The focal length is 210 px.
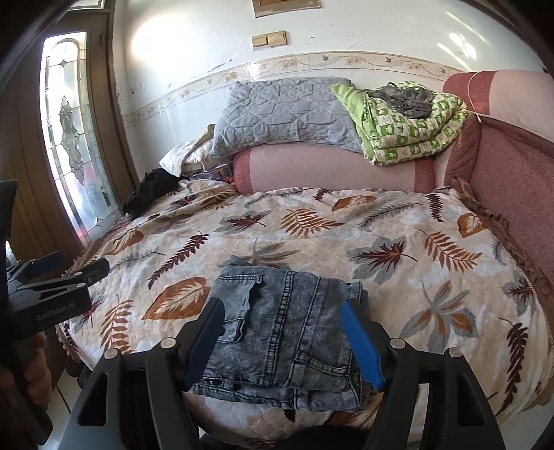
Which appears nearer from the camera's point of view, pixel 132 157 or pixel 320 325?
pixel 320 325

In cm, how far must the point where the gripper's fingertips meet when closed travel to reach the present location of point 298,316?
14.3

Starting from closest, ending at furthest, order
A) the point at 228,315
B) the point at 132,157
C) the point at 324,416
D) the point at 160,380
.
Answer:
the point at 160,380 → the point at 324,416 → the point at 228,315 → the point at 132,157

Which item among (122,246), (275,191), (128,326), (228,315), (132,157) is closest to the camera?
(228,315)

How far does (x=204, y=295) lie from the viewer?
37.0 cm

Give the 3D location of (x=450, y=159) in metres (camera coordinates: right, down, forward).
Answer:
(0.633, -0.312, 0.550)

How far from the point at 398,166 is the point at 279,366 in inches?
28.30

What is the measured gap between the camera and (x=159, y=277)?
1.404 feet

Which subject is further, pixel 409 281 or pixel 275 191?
pixel 275 191

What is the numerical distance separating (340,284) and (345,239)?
0.19 meters

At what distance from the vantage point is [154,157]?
1163mm

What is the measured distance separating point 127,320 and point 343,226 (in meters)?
0.53

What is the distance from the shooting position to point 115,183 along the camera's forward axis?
1028 millimetres

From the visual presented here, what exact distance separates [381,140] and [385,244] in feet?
1.09

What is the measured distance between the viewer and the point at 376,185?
0.68m

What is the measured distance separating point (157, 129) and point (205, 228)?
0.99m

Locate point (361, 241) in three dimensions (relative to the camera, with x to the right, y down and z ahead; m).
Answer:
(0.181, -0.004, 0.451)

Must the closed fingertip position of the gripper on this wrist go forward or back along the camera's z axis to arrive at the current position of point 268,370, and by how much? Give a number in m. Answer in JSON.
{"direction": "forward", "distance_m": 0.065}

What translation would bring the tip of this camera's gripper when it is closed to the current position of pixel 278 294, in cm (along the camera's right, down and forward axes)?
(-0.4, 3.4, 16.2)

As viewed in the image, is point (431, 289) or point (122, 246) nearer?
point (431, 289)

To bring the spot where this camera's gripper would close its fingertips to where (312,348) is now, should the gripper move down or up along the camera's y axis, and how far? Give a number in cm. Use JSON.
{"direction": "down", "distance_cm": 8.7}

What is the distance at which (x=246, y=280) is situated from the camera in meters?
0.33

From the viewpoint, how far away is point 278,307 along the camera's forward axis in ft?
0.88

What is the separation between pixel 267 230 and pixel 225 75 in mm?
908

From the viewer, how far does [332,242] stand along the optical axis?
463 mm

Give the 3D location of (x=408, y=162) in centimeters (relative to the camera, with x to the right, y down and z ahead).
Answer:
(45.6, -28.7, 61.4)

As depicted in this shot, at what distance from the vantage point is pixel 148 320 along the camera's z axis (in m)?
0.32
